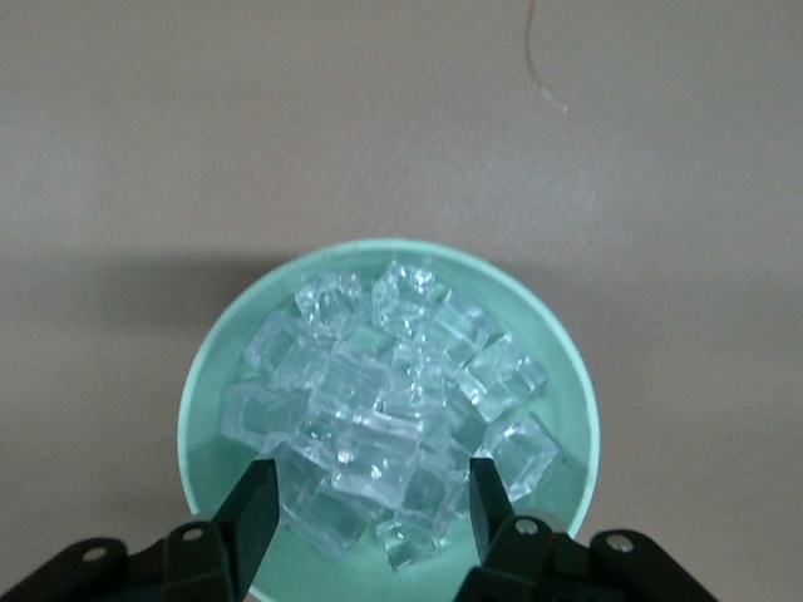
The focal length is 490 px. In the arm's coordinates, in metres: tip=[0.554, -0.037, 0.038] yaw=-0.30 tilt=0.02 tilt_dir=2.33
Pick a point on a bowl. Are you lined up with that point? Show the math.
Bowl: pixel (201, 390)
Spot straight below the gripper: (375, 460)
Offset right in the picture ≈ -0.056 m
Offset up in the picture ≈ 0.032 m
Picture right, in the arm's axes = (cos(yaw), sin(yaw)) = (cos(-0.30), sin(-0.30)) = (0.955, -0.296)
Picture up, in the arm's axes = (-sin(yaw), cos(yaw)) = (0.296, 0.955)
Move = offset right * picture right + offset up * picture up = -0.056 * (0.955, -0.296) + 0.032 * (0.296, 0.955) = (-0.044, 0.047) m
Target = tip + move = (0.554, -0.037) + (-0.044, 0.047) = (0.510, 0.010) m
Length of the move = sqrt((-0.044)^2 + 0.047^2) = 0.064 m
Lined up (within 0.02 m)? 0.064 >= 0.02, so no
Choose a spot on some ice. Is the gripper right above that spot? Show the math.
Ice: pixel (390, 403)
Spot straight below the gripper: (375, 460)
Offset right in the picture ≈ 0.006 m
Offset up in the picture ≈ 0.022 m
Picture right, in the arm's axes = (cos(yaw), sin(yaw)) = (cos(-0.30), sin(-0.30)) = (0.955, -0.296)
Picture up, in the arm's axes = (-sin(yaw), cos(yaw)) = (0.296, 0.955)
Move = offset right * picture right + offset up * picture up = 0.006 * (0.955, -0.296) + 0.022 * (0.296, 0.955) = (0.012, 0.019) m
Target = tip + move = (0.554, -0.037) + (0.012, 0.019) = (0.566, -0.018) m
Length of the move = sqrt(0.012^2 + 0.019^2) = 0.022 m
Lined up (within 0.02 m)? 0.022 >= 0.02, so no
